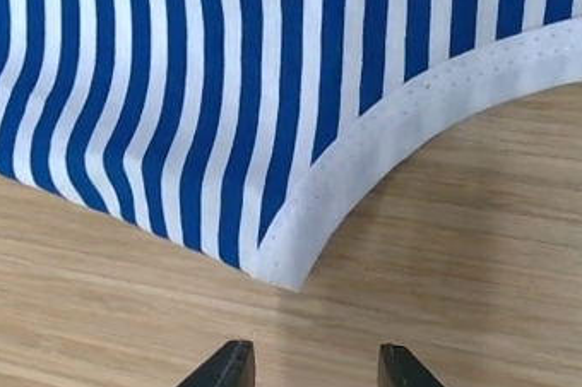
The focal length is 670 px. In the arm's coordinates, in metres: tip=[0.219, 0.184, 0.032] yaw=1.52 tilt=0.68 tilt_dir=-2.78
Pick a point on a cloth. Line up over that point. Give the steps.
Cloth: pixel (197, 53)
Spot straight below the gripper: (341, 328)
Gap right in the image ≈ -0.035 m
Gap up in the image ≈ 0.066 m
Image right, in the arm's axes = (cos(yaw), sin(yaw)) = (cos(1.52), sin(1.52)) = (0.051, 0.999)
Image up, in the arm's axes = (-sin(yaw), cos(yaw)) = (-0.999, 0.051)
Move = gap right × image right + gap up × image up = -0.035 × (0.051, 0.999) + 0.066 × (-0.999, 0.051) = (-0.068, -0.032) m
New position = tip + move = (0.219, 0.184) + (-0.068, -0.032) = (0.151, 0.152) m
Distance to move = √((-0.068)² + (-0.032)²) = 0.075 m
Lined up before moving (within 0.02 m)? 0.075 ≥ 0.02, so no
